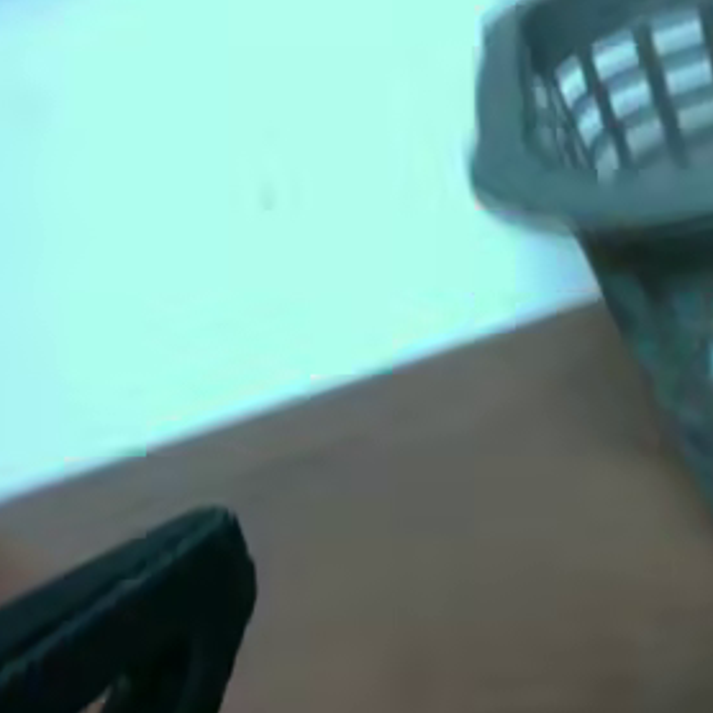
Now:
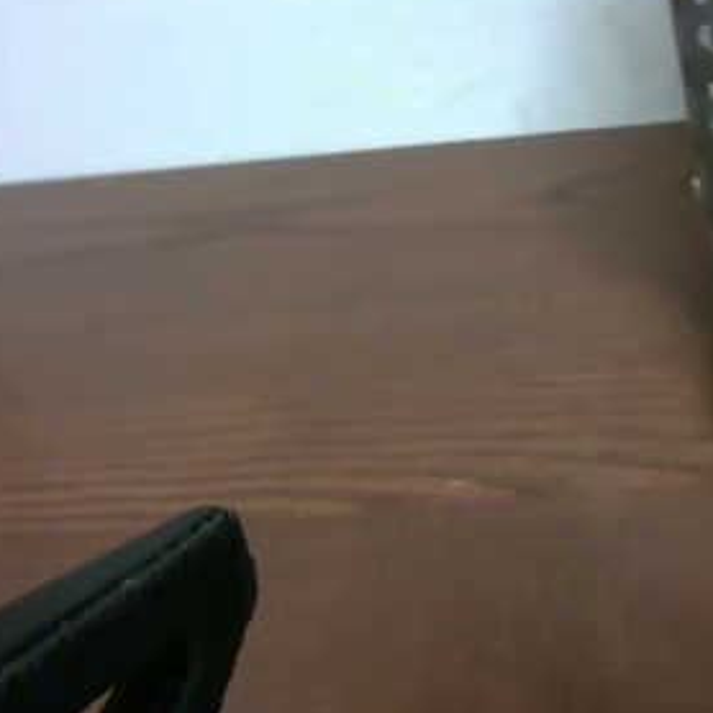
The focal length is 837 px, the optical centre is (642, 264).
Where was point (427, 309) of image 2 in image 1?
[476, 525]
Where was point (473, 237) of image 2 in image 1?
[498, 441]
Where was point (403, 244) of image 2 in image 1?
[441, 462]
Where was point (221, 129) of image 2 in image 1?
[254, 379]
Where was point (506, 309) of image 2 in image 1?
[543, 511]
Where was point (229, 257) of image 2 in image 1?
[294, 507]
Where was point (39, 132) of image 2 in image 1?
[97, 419]
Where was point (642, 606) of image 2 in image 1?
out of view
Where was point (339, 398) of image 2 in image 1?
[426, 632]
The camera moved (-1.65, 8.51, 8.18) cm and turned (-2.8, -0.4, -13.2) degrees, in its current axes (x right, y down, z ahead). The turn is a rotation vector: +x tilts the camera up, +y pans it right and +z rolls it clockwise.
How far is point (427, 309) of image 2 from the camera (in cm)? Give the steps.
Match in image 1: (476, 525)
Lens distortion: small
Corrected for the turn = (476, 525) rotated by (2.8, 0.4, 13.2) degrees = (434, 438)
Parallax in y = 438 - 309 = 129 px
Pixels from centre = 438 - 264 = 174 px
Depth = (focal length × move down - pixels from centre × move ahead) / parallax = (837 × 8.51 - 174 × 8.18) / 129 = (7122.87 - 1423.32) / 129 = 5699.55 / 129 = 44.2 cm
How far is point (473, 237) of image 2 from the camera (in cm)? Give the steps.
Match in image 1: (498, 441)
Lens distortion: small
Corrected for the turn = (498, 441) rotated by (2.8, 0.4, 13.2) degrees = (474, 362)
Parallax in y = 362 - 237 = 125 px
Pixels from centre = 362 - 264 = 98 px
Depth = (focal length × move down - pixels from centre × move ahead) / parallax = (837 × 8.51 - 98 × 8.18) / 125 = (7122.87 - 801.64) / 125 = 6321.23 / 125 = 50.6 cm
